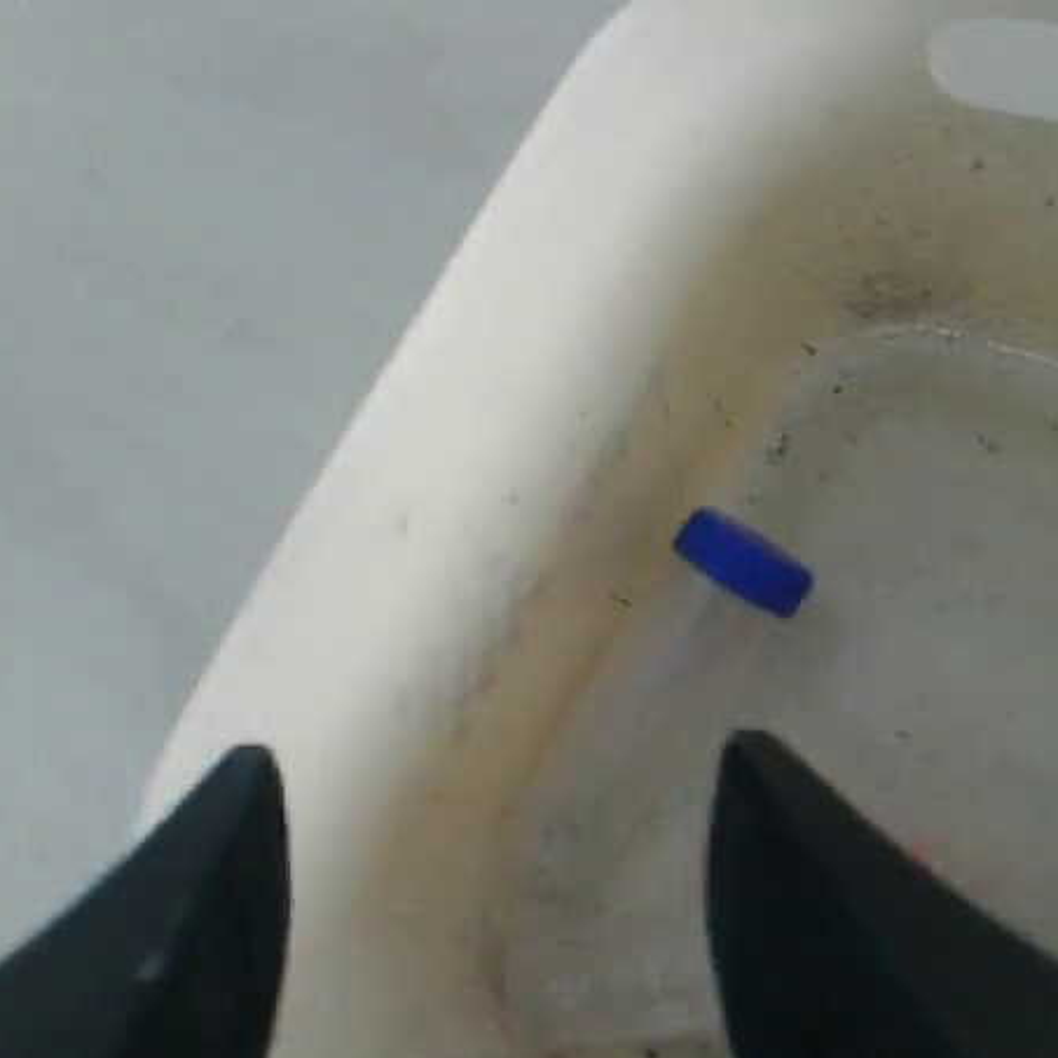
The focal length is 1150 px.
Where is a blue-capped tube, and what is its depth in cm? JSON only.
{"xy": [743, 562], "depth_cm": 29.2}
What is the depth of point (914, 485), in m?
0.303
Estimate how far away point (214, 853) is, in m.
0.090
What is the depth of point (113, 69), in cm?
51.9
